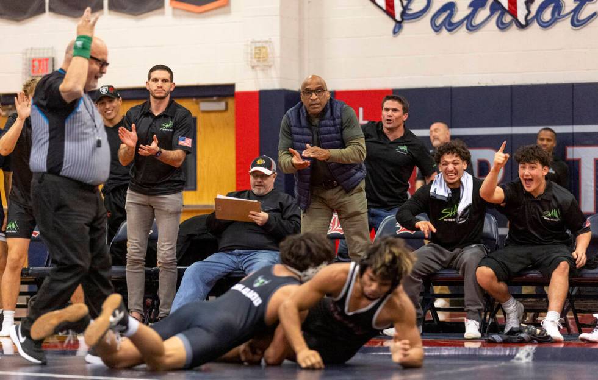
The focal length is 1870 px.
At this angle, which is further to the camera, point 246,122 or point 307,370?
point 246,122

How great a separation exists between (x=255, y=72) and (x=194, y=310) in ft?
36.0

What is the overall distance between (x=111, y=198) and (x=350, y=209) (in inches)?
128

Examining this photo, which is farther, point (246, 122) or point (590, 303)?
point (246, 122)

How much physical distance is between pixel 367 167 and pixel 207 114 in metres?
6.47

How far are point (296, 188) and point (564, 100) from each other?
5979mm

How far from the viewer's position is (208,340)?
965 cm

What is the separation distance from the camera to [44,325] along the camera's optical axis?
941 centimetres

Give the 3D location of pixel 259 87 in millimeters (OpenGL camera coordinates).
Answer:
(-437, 1135, -20754)

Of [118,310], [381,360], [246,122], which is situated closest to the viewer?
[118,310]

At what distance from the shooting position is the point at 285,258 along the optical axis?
10.6 metres

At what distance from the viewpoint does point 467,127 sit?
1969 cm

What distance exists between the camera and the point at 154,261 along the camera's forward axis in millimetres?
15435

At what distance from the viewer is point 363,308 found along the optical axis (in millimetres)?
9847

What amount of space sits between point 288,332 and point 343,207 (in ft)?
13.0

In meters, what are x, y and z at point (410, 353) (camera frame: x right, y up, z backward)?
(0.59, -0.86, -9.86)

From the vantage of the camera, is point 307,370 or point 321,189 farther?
point 321,189

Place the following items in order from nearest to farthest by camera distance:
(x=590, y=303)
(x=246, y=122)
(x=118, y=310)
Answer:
(x=118, y=310)
(x=590, y=303)
(x=246, y=122)

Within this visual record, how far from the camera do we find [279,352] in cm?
1026

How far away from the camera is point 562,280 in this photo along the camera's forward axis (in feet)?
41.1

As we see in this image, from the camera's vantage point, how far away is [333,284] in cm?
981

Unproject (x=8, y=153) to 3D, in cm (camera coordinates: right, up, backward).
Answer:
(-206, 26, -1326)

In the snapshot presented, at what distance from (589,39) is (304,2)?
356 cm
